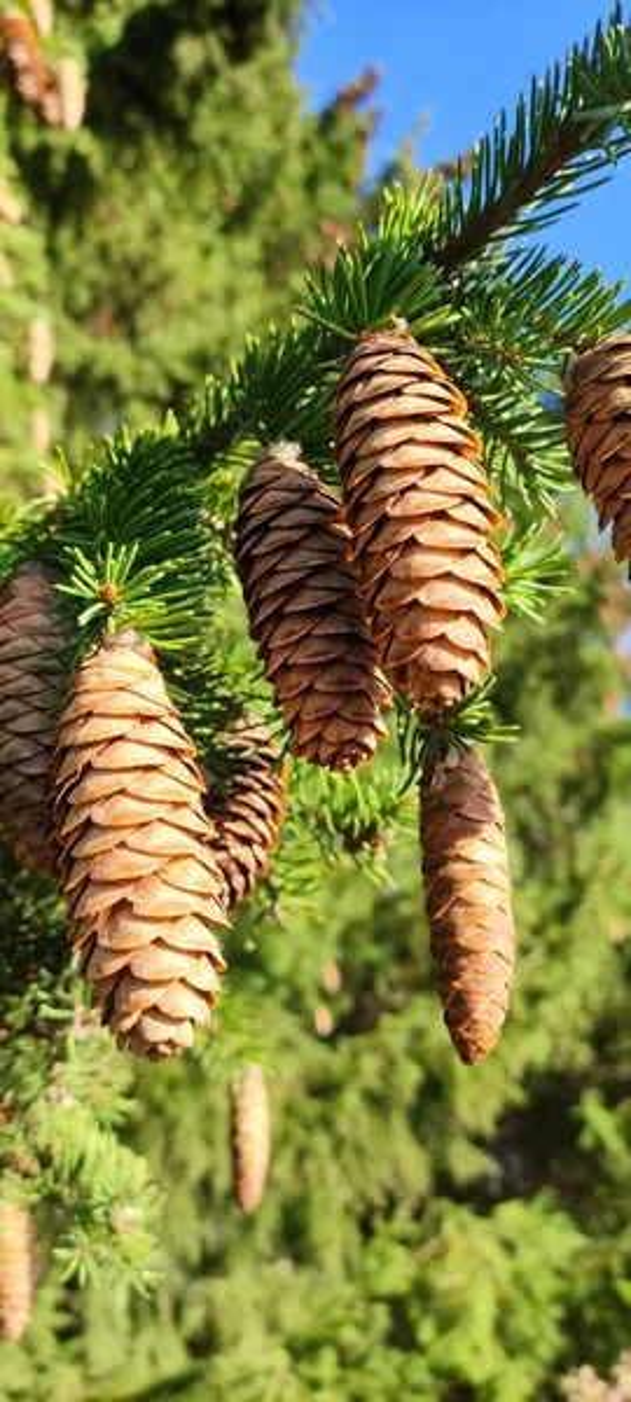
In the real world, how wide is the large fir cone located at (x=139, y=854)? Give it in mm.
39 mm.
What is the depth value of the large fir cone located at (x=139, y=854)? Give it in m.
0.409 m.
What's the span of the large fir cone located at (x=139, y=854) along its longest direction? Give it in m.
0.105 m.
